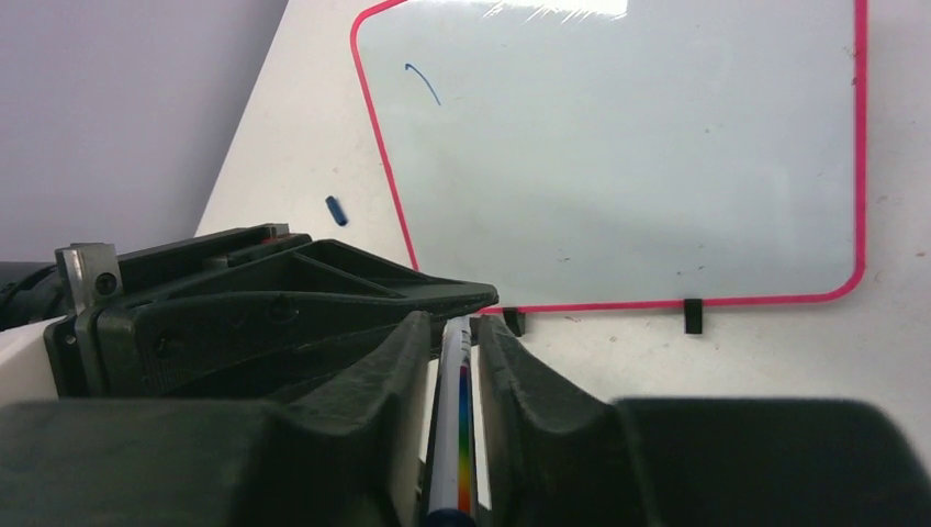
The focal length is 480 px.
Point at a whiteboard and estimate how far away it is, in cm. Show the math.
Position in the image: (621, 139)
Opposite edges: (382, 155), (864, 155)
Size in the image = 864 - 382 = 482 px
Actual size ≈ 35.2 cm
Depth = focal length · actual size / size in the image = 480 · 35.2 / 482 = 35.1 cm
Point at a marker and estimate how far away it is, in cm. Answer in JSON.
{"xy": [444, 496], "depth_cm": 8.5}
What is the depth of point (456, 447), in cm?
9.7
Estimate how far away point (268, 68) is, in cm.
70.8
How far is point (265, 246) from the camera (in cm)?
17.7
